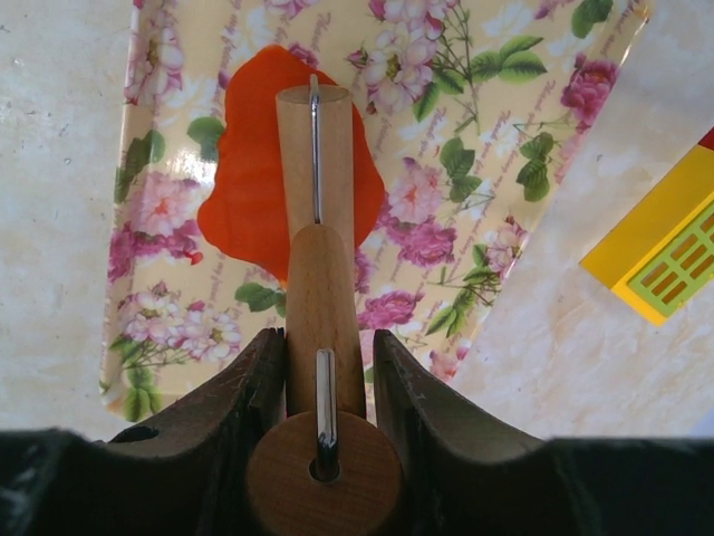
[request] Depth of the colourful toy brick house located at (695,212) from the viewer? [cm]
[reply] 27.8
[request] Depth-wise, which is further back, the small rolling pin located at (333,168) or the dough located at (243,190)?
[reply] dough
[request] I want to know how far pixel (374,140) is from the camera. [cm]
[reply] 23.2
